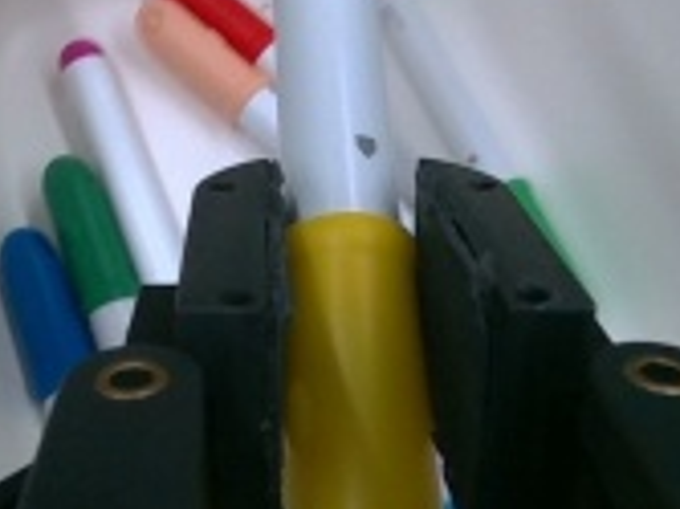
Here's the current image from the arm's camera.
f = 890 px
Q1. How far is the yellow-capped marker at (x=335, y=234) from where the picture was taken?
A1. 3.9 in

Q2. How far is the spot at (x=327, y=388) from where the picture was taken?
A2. 3.6 in

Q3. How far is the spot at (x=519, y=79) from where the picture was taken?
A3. 10.8 in

